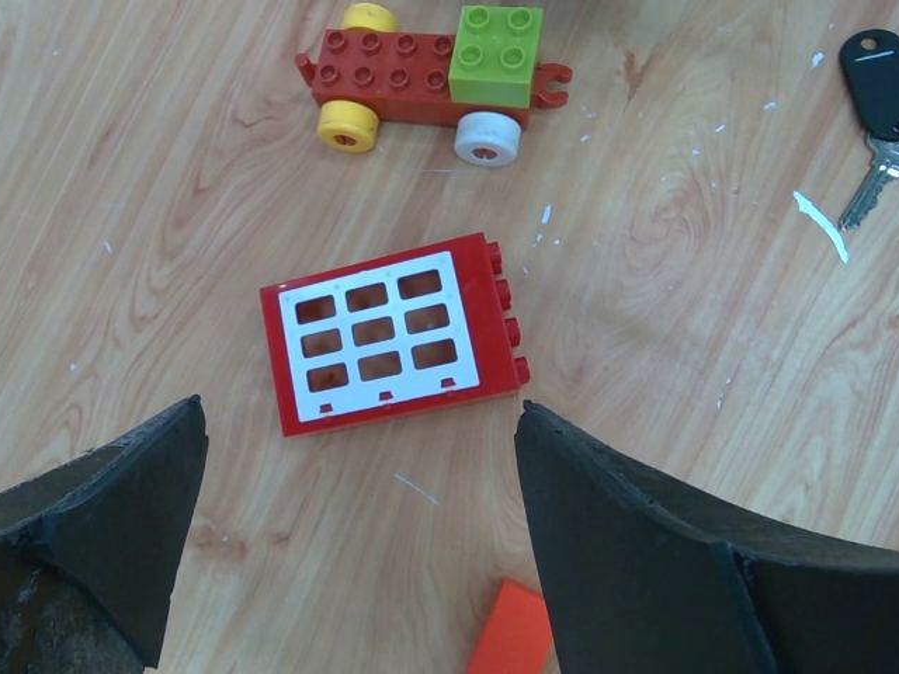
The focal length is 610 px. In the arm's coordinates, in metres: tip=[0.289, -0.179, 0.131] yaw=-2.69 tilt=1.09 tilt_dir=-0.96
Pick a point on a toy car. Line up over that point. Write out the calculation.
Toy car: at (465, 80)
Where the gripper would land: (437, 432)
Offset right in the image ≈ 0.020 m
Offset up in the image ≈ 0.133 m
Image right, in the arm's axes = (cos(yaw), sin(yaw)) = (cos(-2.69), sin(-2.69)) = (-0.900, -0.436)
Image up, in the arm's axes = (-sin(yaw), cos(yaw)) = (0.436, -0.900)
Move = offset right × image right + offset up × image up = 0.020 × (-0.900, -0.436) + 0.133 × (0.436, -0.900) = (0.040, -0.128) m
New position = tip + move = (0.289, -0.179) + (0.040, -0.128) = (0.329, -0.307) m
Length of the move = √(0.040² + (-0.128)²) = 0.134 m
Lined up to begin with (within 0.02 m)? 0.134 ≥ 0.02, so no
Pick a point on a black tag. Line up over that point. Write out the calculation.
Black tag: at (874, 55)
Where the gripper would land: (437, 432)
Offset right in the image ≈ 0.179 m
Offset up in the image ≈ 0.151 m
Image right, in the arm's axes = (cos(yaw), sin(yaw)) = (cos(-2.69), sin(-2.69)) = (-0.900, -0.436)
Image up, in the arm's axes = (-sin(yaw), cos(yaw)) = (0.436, -0.900)
Move = offset right × image right + offset up × image up = 0.179 × (-0.900, -0.436) + 0.151 × (0.436, -0.900) = (-0.095, -0.214) m
New position = tip + move = (0.289, -0.179) + (-0.095, -0.214) = (0.194, -0.393) m
Length of the move = √((-0.095)² + (-0.214)²) = 0.234 m
Lined up to begin with (within 0.02 m)? 0.234 ≥ 0.02, so no
